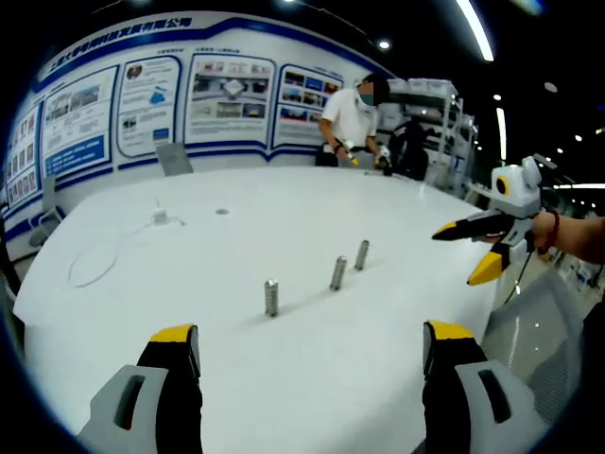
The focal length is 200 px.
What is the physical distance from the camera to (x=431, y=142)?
1.817 meters

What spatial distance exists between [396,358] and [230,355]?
195mm

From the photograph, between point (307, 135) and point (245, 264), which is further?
point (307, 135)

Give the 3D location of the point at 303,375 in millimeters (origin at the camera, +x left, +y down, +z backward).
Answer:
(4, 150, -172)

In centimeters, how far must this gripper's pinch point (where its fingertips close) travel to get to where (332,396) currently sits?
11.4

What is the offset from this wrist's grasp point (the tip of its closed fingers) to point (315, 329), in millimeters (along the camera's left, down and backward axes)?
(-5, 63, -114)

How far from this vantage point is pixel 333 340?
0.216m

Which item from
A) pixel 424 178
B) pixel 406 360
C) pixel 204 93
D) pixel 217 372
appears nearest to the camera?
pixel 217 372

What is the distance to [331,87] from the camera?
2.180 meters

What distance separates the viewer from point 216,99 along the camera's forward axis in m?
1.559

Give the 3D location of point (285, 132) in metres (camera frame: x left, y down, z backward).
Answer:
(0.277, -1.187, -2.192)

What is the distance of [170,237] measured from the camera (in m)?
0.359

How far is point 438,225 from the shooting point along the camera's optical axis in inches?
24.43

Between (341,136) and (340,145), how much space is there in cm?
18.6

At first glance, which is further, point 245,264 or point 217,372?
point 245,264

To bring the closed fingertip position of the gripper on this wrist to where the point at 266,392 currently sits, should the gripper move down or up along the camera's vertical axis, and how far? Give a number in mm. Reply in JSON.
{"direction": "down", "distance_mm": 99}

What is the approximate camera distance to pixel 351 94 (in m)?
1.301

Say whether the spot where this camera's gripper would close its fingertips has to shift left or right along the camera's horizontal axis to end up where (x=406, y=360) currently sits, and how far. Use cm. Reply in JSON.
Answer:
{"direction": "right", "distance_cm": 11.7}

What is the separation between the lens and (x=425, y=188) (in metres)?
1.287

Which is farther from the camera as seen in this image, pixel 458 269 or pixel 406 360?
pixel 458 269

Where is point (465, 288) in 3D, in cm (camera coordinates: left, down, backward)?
(-33.0, 12.0, -31.4)

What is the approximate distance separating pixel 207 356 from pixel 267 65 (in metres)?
2.493

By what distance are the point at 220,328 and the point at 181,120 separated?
2.093 m

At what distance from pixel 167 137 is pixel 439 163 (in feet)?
9.307

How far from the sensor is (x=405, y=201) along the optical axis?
829 mm

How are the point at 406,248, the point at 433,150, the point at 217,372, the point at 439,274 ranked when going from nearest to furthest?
1. the point at 217,372
2. the point at 439,274
3. the point at 406,248
4. the point at 433,150

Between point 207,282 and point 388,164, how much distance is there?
5.108 feet
